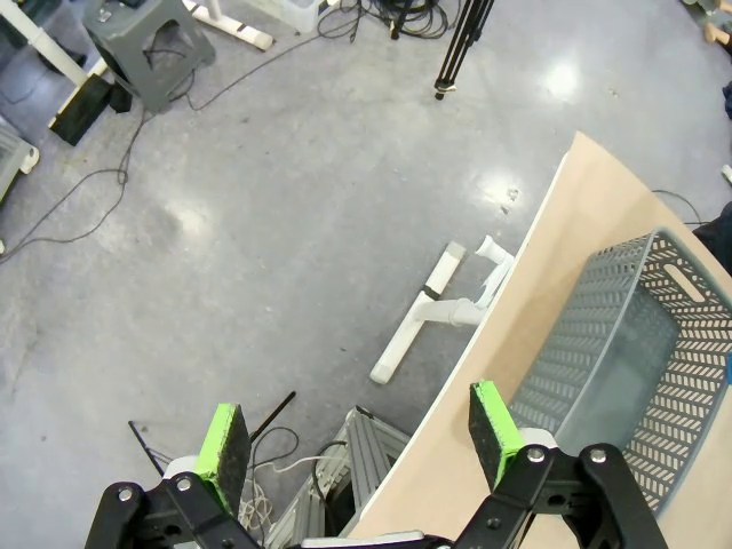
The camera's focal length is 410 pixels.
### Report the point-to-point distance between the point at 239,382 and the point at 101,97.
A) 0.69 m B) 1.17 m C) 0.24 m D) 0.41 m
B)

### How far does the camera sit from the point at 662,307?
A) 0.88 m B) 0.25 m C) 0.47 m
C)

### I'd like the distance from the camera to the point at 416,411.
A) 0.76 m B) 1.31 m
B)

### Could you work out the distance between the point at 590,38 and the point at 174,253?
A) 2.92 m B) 0.87 m C) 1.95 m D) 1.30 m
C)

### So how far is the point at 662,307 from the point at 416,411?
A) 0.96 m B) 0.45 m
A)

### Estimate the camera's range to the point at 101,97.
A) 1.21 m B) 2.58 m
A)

### Estimate depth: the point at 590,38.
A) 0.31 m B) 1.45 m C) 0.67 m D) 3.17 m
B)

